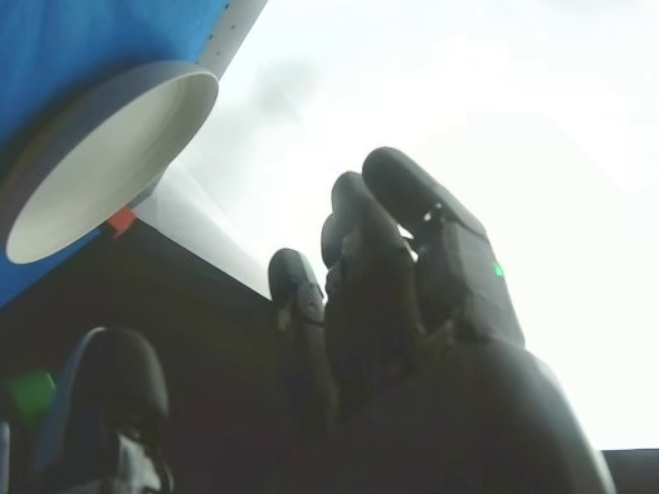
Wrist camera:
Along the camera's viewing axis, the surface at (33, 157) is twenty-three centimetres out.
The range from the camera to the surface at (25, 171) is twenty-three centimetres.
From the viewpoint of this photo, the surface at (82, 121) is twenty-three centimetres away.
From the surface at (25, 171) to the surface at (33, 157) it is one centimetre.
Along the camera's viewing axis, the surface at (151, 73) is twenty-five centimetres out.
